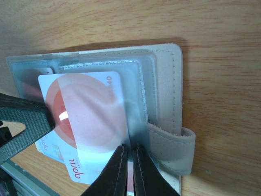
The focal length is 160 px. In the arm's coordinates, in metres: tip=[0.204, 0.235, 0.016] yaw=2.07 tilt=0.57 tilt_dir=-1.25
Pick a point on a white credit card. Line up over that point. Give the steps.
White credit card: pixel (87, 118)
Where the gripper would land: (130, 153)
Gap right in the picture ≈ -0.023 m
Gap up in the picture ≈ 0.021 m
Picture right, in the arm's axes = (cos(yaw), sin(yaw)) = (cos(2.07), sin(2.07)) = (-0.479, 0.878)
Picture up, in the arm's axes = (-sin(yaw), cos(yaw)) = (-0.878, -0.479)
Move = gap right × picture right + gap up × picture up = -0.023 × (-0.479, 0.878) + 0.021 × (-0.878, -0.479) = (-0.007, -0.030) m
Goal = tip + move = (0.204, 0.235) + (-0.007, -0.030) = (0.197, 0.205) m
Length of the move = √((-0.007)² + (-0.030)²) = 0.031 m
Lined up before moving (within 0.02 m)? 0.031 ≥ 0.02, so no
